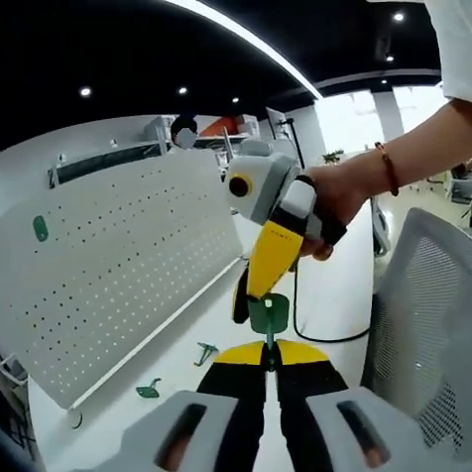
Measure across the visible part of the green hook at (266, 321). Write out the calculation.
Physical span ≈ 2.4 cm
Endpoints: (251, 325), (288, 317)
Apparent span = √((288 - 251)² + (325 - 317)²) = 38 px
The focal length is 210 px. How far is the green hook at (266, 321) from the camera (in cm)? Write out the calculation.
Depth = focal length × physical span / apparent span = 210 × 2.4 / 38 = 13.3 cm
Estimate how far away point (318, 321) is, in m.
0.338
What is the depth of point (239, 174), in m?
0.205
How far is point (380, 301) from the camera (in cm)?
32.7
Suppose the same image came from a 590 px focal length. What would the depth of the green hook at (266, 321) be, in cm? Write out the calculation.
Depth = focal length × physical span / apparent span = 590 × 2.4 / 38 = 37.3 cm
